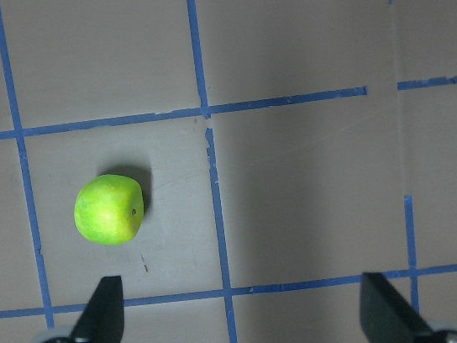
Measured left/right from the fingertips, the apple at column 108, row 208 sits 12.4 centimeters to the left.
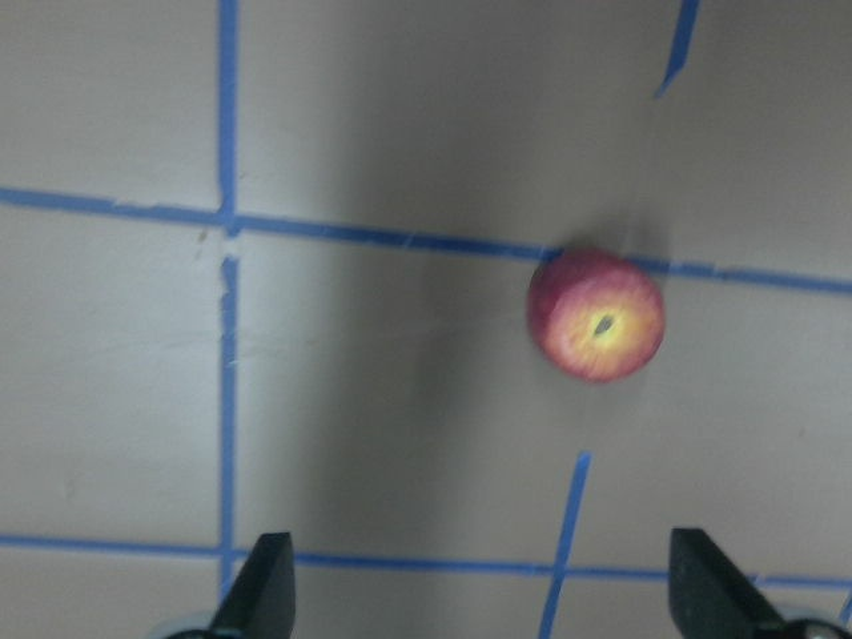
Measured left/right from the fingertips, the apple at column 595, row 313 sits 8.7 centimeters to the right.
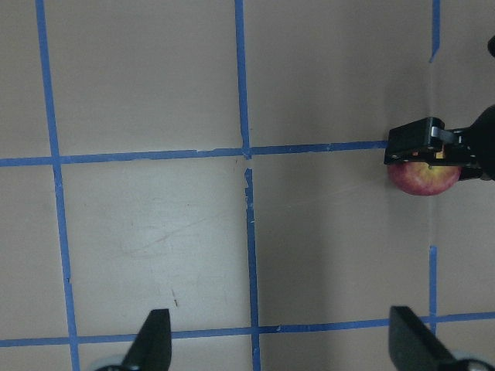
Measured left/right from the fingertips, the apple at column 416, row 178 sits 17.3 centimeters to the right.
